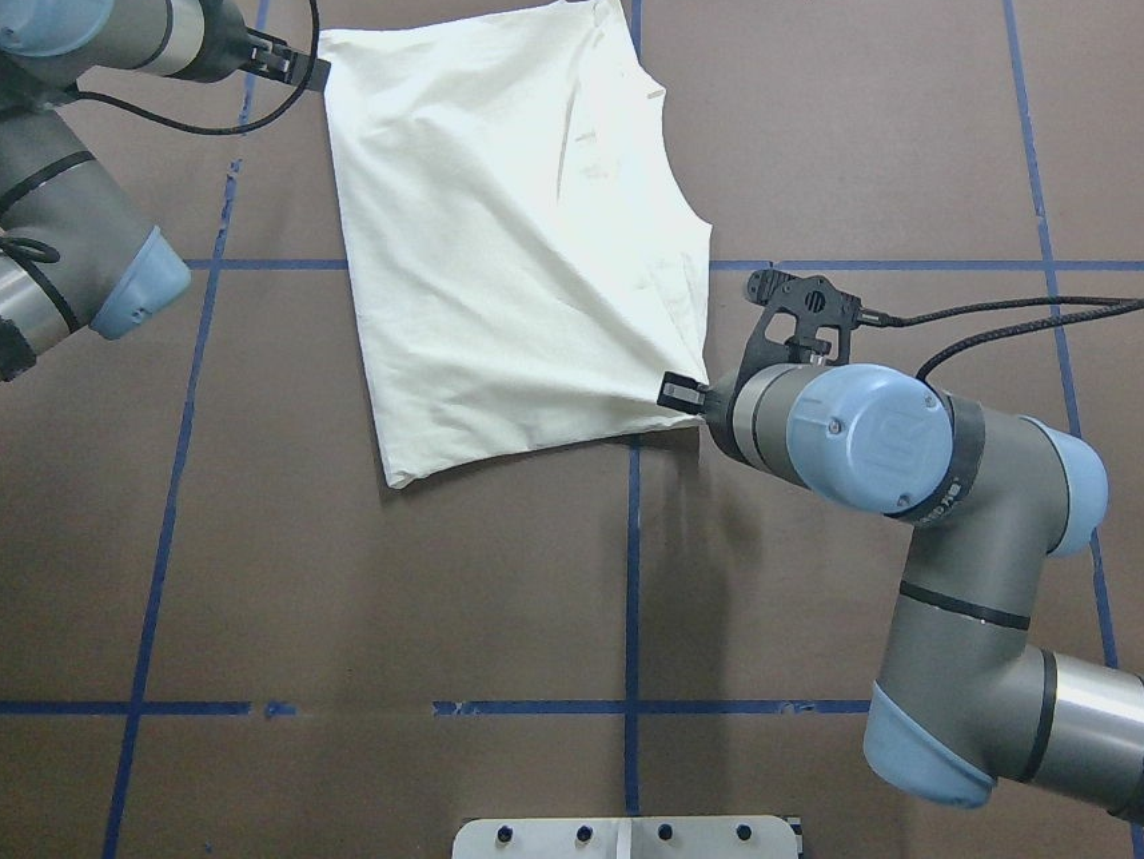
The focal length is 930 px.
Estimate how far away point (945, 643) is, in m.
0.521
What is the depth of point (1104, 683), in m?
0.513
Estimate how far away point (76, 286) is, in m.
0.605
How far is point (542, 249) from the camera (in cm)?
87.7
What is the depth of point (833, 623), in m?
0.786
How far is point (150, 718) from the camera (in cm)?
74.4
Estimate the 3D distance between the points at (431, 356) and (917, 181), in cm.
50.6
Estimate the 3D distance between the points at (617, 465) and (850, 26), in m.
0.545
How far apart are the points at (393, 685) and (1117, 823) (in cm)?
58.5
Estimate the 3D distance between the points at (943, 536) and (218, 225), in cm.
73.6
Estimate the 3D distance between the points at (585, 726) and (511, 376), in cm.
29.8
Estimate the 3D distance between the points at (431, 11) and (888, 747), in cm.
85.2
